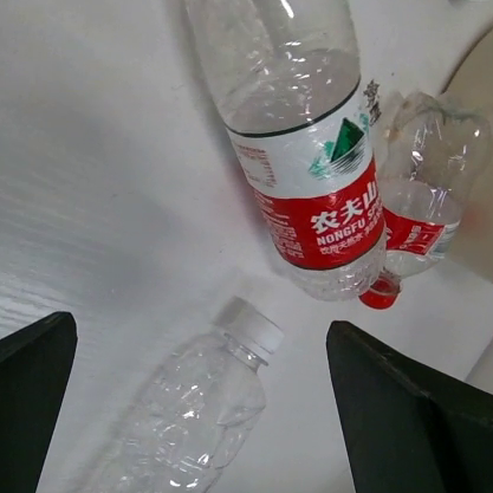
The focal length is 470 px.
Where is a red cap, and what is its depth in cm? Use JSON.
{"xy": [384, 292], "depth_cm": 35.4}
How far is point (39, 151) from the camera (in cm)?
18.3
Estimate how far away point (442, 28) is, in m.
0.30
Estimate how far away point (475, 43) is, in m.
0.33
